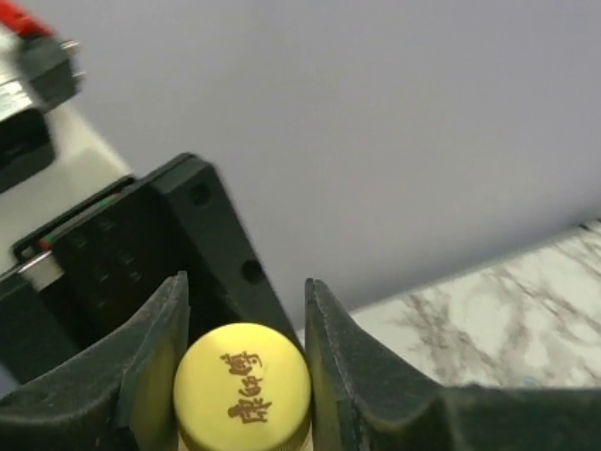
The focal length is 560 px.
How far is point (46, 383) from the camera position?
8.0 cm

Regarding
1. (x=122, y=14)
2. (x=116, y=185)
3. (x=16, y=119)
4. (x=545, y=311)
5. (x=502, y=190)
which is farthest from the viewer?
(x=502, y=190)

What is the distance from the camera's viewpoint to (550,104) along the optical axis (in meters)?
0.77

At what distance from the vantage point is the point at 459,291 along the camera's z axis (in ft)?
2.71

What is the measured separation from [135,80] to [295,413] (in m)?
0.54

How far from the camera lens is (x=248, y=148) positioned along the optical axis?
669 millimetres

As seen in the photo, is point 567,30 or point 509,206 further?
point 509,206

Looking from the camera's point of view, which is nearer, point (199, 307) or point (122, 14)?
point (199, 307)

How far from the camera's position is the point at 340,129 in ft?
2.27

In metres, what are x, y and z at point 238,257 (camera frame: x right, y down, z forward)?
(-0.021, 0.011, 0.190)

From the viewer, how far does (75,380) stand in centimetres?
8.1

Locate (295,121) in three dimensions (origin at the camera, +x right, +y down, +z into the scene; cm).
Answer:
(-0.6, -12.5, 66.6)

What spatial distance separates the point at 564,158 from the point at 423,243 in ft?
0.79

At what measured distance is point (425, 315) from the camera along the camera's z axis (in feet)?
2.65

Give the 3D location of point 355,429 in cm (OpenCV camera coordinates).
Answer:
(0.6, 2.4, 6.7)

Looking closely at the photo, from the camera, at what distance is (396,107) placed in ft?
2.28

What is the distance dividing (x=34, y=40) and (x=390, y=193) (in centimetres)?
64.4

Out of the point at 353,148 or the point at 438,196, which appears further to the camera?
the point at 438,196

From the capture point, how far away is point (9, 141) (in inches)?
5.95

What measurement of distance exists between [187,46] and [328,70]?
163mm

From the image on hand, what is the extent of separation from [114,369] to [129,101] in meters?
0.55

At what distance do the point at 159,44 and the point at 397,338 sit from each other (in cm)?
49.7

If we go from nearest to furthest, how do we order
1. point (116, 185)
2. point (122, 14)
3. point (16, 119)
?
1. point (16, 119)
2. point (116, 185)
3. point (122, 14)
